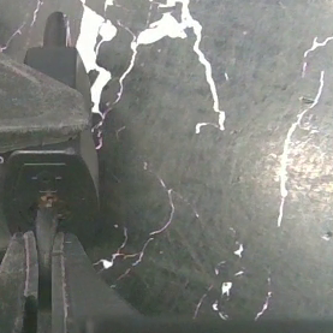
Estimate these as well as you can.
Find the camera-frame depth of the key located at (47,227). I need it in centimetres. 14.1cm
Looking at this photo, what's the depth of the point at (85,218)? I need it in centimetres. 15.9cm
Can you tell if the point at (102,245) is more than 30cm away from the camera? nope
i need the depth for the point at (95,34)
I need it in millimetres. 217mm
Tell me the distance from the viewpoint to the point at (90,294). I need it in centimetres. 9.5cm
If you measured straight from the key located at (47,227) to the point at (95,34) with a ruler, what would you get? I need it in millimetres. 105mm
